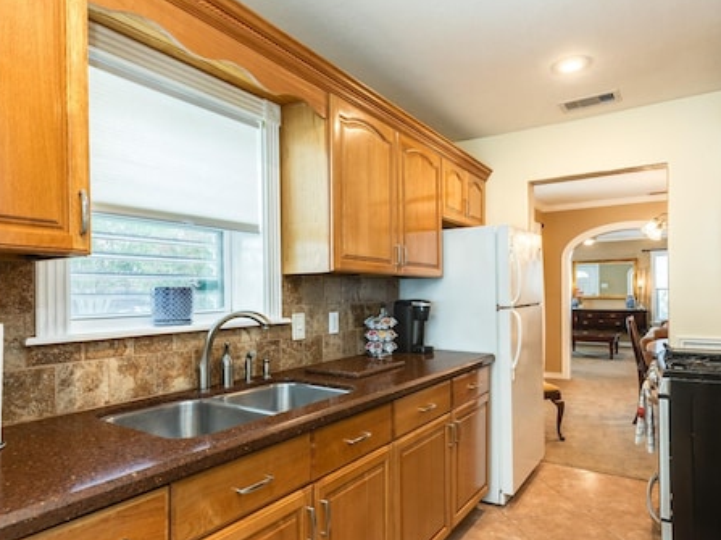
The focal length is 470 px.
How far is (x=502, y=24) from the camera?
84.5 inches

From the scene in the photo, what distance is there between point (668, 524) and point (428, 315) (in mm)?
1585

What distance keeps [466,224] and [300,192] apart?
4.99 feet

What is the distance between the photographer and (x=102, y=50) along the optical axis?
1.69 metres

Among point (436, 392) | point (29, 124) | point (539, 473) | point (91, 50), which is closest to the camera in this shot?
point (29, 124)

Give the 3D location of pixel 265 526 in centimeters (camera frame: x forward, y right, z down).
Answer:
(126, -26, 70)

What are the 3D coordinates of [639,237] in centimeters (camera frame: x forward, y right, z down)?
(955, 588, -67)

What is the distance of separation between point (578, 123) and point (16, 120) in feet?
10.6

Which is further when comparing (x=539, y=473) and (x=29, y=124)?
(x=539, y=473)

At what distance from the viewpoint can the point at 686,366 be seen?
206 centimetres

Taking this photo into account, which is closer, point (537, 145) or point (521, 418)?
point (521, 418)

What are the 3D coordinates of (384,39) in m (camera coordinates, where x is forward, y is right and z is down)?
(2.32, 0.12, -1.10)

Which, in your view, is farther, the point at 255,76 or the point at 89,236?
the point at 255,76

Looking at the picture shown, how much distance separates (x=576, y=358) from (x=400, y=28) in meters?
8.13

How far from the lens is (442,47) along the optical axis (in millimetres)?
2369

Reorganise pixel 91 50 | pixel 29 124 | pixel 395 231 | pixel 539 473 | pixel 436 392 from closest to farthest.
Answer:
pixel 29 124, pixel 91 50, pixel 436 392, pixel 395 231, pixel 539 473

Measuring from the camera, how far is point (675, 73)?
8.46ft

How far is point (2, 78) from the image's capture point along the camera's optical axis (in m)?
1.13

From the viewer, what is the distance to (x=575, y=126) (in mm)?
3294

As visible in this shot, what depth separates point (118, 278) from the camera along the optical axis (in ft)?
5.89

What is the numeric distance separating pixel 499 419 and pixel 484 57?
2018mm

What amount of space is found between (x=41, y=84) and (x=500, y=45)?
1951 millimetres

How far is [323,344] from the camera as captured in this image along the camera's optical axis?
2.52 metres
